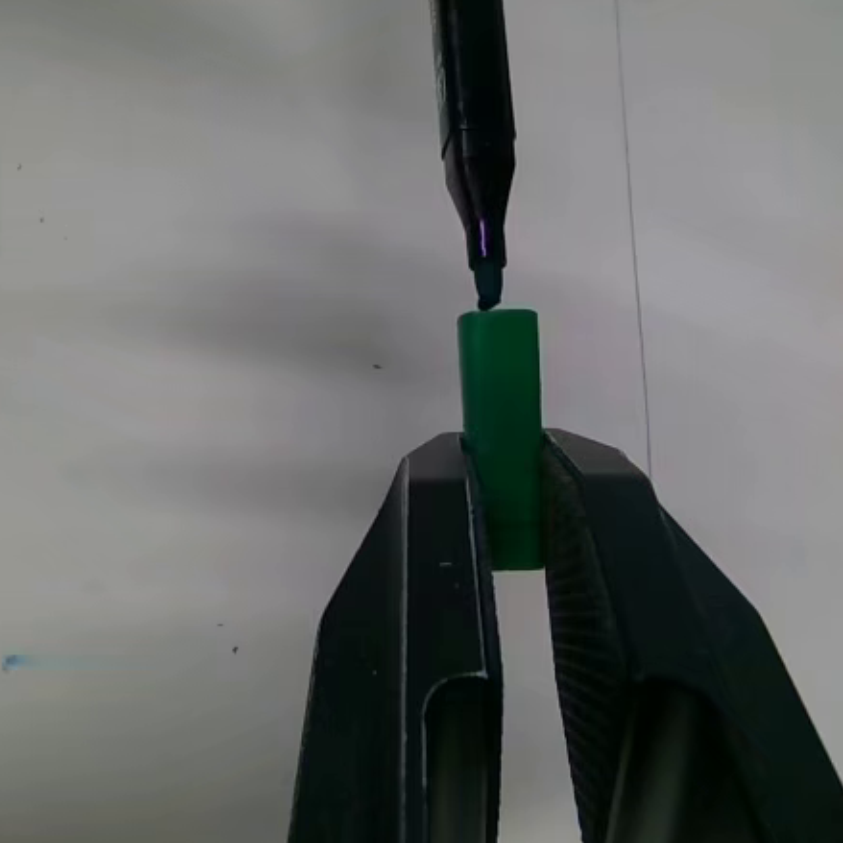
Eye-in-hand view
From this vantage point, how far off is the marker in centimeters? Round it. around 11 centimeters
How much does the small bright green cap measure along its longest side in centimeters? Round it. around 3 centimeters
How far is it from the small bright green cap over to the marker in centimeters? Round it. around 5 centimeters
